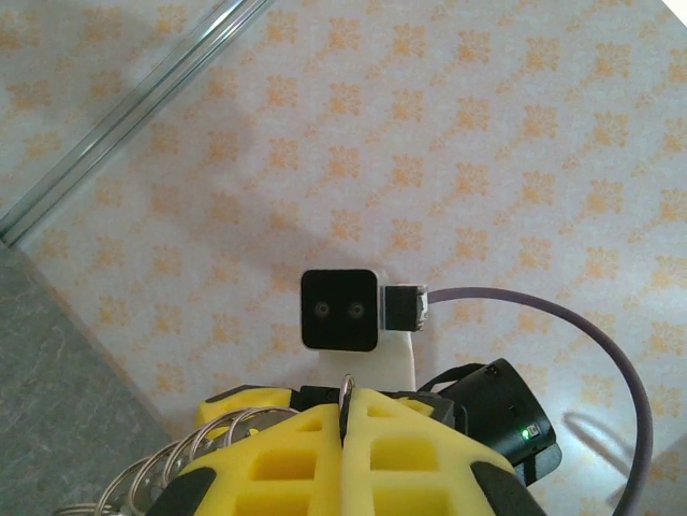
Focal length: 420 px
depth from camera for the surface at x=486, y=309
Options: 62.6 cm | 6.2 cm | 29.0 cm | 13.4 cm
62.6 cm
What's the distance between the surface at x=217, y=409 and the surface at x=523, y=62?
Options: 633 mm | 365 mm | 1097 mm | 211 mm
633 mm
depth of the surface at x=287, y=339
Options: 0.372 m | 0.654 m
0.654 m
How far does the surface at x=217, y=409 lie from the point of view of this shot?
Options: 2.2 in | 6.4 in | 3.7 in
6.4 in
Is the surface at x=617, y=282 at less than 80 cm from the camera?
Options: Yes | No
Yes
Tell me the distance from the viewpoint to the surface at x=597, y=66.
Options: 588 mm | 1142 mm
588 mm
